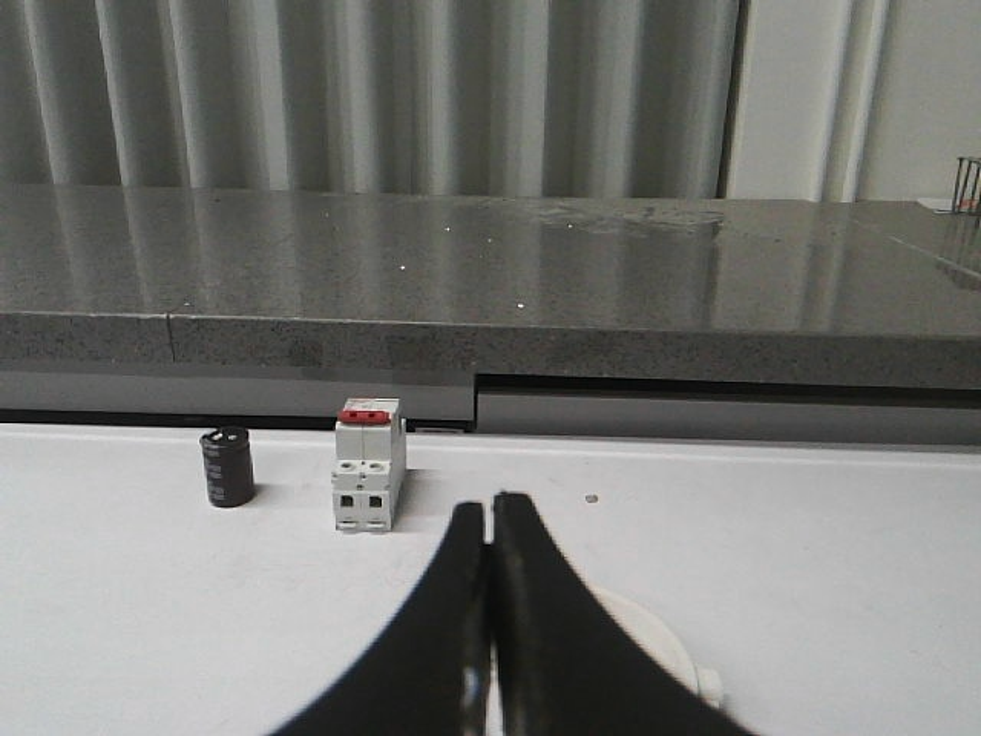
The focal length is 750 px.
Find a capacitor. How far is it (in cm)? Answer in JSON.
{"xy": [226, 451], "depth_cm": 48.3}
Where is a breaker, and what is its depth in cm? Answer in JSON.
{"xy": [370, 436], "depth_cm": 46.7}
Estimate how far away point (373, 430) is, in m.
0.466
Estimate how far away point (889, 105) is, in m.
1.062
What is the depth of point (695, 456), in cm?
57.0
